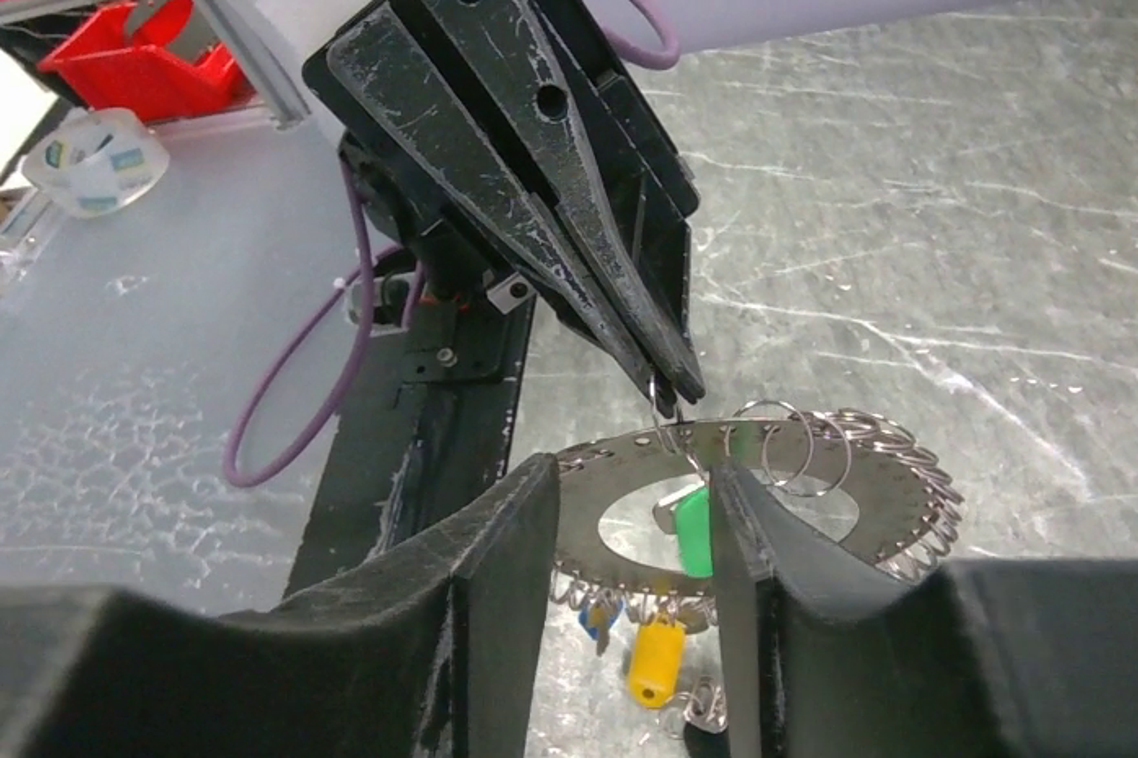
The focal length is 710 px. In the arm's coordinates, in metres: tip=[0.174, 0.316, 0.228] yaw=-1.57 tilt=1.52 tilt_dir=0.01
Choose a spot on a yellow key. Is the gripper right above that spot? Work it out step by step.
Yellow key: pixel (656, 659)
Where the gripper would land: (733, 709)
Error right in the picture ~ -0.032 m
Error up in the picture ~ 0.018 m
Picture right, in the arm's axes = (cos(yaw), sin(yaw)) = (cos(-1.57), sin(-1.57)) = (0.001, -1.000)
Picture up, in the arm's axes = (-sin(yaw), cos(yaw)) = (1.000, 0.001)
Move = error right * picture right + error up * picture up = -0.032 * (0.001, -1.000) + 0.018 * (1.000, 0.001) = (0.018, 0.032) m
New position = tip + move = (0.174, 0.316) + (0.018, 0.032) = (0.192, 0.348) m
Distance to move = sqrt(0.018**2 + 0.032**2) = 0.037 m
Lined up (within 0.02 m)? 0.037 >= 0.02, so no
